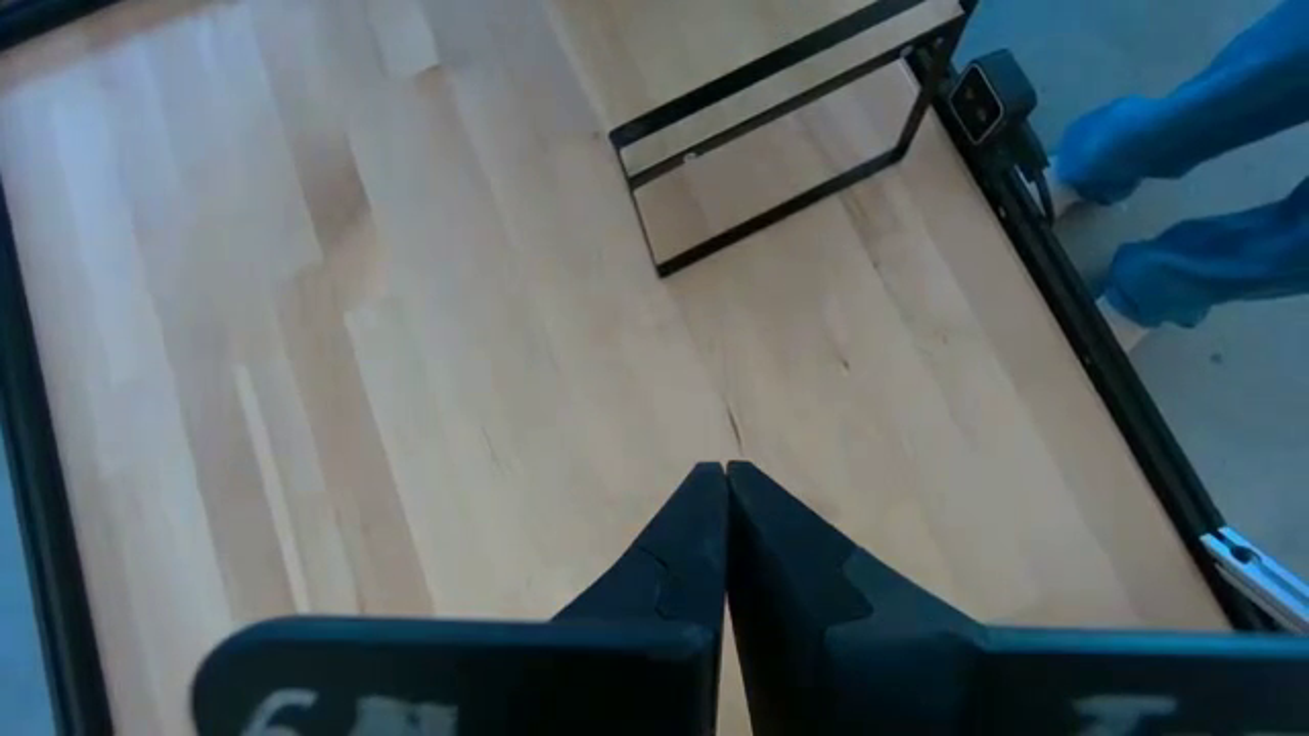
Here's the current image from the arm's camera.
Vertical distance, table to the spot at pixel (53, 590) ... 0.6in
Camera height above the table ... 18.2in
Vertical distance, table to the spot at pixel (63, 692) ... 0.6in
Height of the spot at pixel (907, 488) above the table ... 0.0in
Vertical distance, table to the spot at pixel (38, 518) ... 0.6in
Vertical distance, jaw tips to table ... 13.8in
